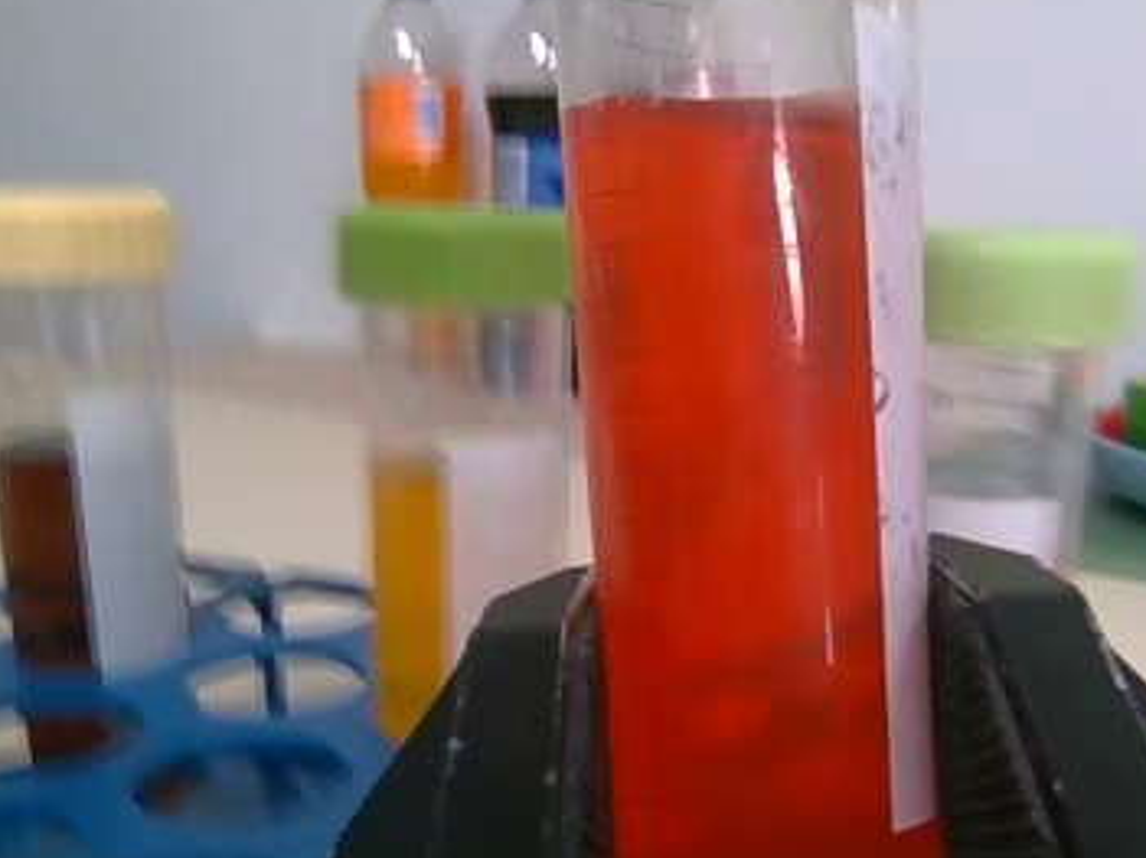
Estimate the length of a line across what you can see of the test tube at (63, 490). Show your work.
True size: about 7.7 cm
Edges: (53, 190), (70, 669)
Size in the image = sqrt((70 - 53)^2 + (669 - 190)^2) = 479 px
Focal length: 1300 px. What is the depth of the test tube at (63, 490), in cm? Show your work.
Depth = focal length * true size / size in the image = 1300 * 7.7 / 479 = 20.9 cm
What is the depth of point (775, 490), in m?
0.089
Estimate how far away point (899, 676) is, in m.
0.092
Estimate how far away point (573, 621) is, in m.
0.093
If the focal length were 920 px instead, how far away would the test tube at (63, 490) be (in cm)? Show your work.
Depth = focal length * true size / size in the image = 920 * 7.7 / 479 = 14.8 cm
